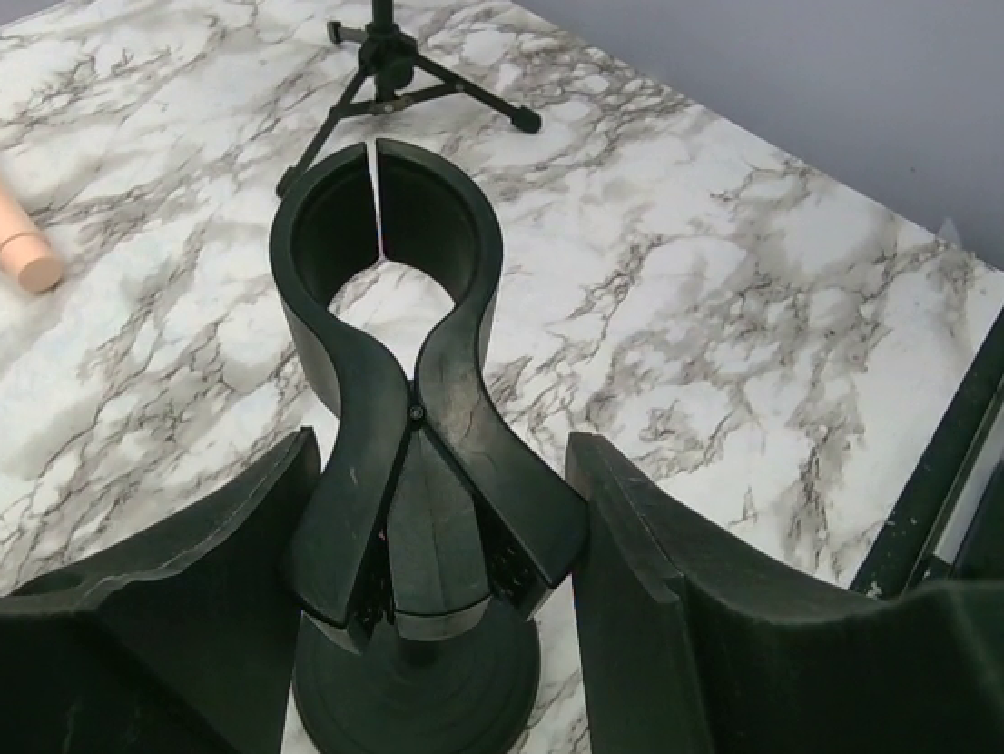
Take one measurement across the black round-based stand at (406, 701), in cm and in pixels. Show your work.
Real span: about 10.2 cm
Edge pixels: (300, 712), (536, 689)
Apparent span = sqrt((536 - 300)^2 + (712 - 689)^2) = 237 px
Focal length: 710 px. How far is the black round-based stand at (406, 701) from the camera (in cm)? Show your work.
Depth = focal length * real span / apparent span = 710 * 10.2 / 237 = 30.6 cm
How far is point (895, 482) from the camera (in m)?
0.395
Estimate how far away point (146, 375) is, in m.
0.391
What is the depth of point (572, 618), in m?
0.337
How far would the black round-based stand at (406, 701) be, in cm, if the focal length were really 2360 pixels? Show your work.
Depth = focal length * real span / apparent span = 2360 * 10.2 / 237 = 101.6 cm
